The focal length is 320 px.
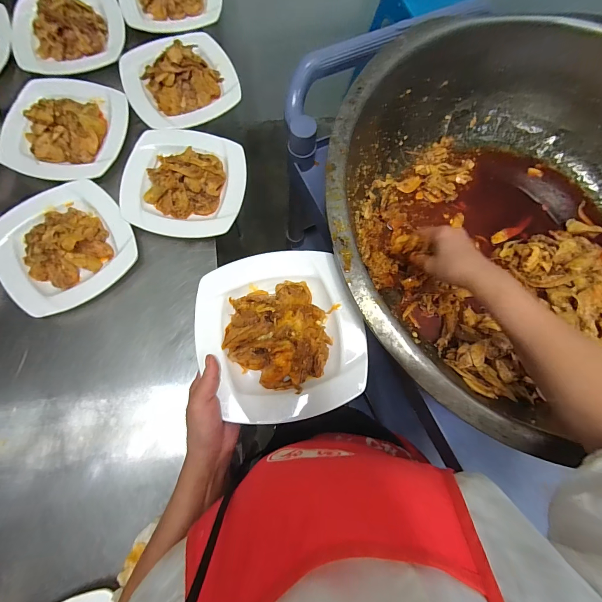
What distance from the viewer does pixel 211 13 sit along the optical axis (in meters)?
0.632

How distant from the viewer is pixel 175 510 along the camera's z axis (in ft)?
1.116

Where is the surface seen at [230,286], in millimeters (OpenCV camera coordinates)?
(-91, -19, 412)

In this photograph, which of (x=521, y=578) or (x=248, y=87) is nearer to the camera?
(x=521, y=578)

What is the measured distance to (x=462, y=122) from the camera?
0.573m

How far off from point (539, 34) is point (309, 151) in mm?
380

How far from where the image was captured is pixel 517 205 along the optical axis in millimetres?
573

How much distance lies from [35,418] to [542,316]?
2.203 feet

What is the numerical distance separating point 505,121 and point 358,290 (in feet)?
1.569

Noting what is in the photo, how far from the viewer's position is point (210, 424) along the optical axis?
35.4 centimetres

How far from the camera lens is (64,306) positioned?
0.494m

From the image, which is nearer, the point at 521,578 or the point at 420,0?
the point at 521,578

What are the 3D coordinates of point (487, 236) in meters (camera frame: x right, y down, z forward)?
(0.325, -0.112, 0.557)

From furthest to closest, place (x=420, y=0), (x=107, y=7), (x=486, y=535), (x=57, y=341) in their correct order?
1. (x=420, y=0)
2. (x=107, y=7)
3. (x=57, y=341)
4. (x=486, y=535)

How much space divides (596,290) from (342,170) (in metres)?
0.408

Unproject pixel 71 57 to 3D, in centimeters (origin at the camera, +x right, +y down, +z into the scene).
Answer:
(-41.9, -44.4, 58.1)

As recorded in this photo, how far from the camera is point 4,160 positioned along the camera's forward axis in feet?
1.714

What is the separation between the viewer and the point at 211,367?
37.3cm

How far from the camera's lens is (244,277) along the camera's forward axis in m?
0.414

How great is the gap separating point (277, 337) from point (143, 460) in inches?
11.68

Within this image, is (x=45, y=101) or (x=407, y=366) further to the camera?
(x=45, y=101)

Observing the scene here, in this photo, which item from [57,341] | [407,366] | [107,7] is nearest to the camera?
[407,366]

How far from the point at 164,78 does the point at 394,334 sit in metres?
0.576
